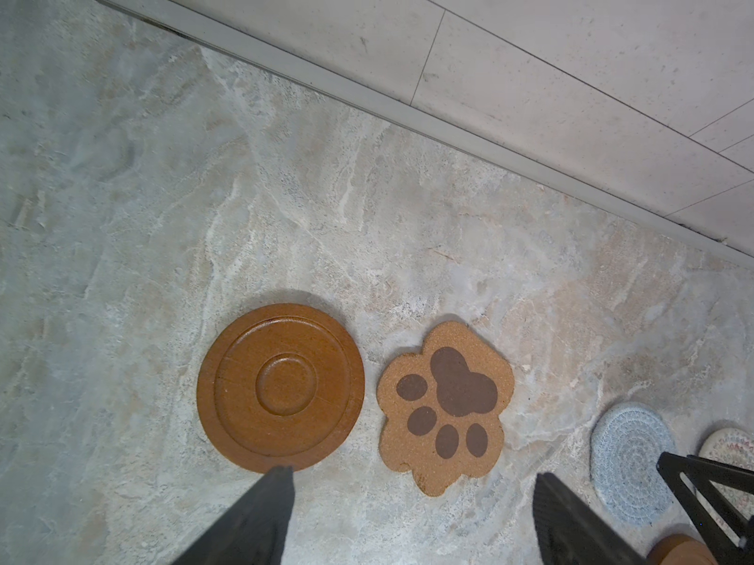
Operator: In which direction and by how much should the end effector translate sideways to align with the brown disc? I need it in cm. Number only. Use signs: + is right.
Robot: -9.7
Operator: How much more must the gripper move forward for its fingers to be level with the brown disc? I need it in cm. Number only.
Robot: 11.1
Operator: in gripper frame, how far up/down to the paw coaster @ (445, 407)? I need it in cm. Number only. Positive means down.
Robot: 10.5
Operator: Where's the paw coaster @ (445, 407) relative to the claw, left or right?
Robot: right
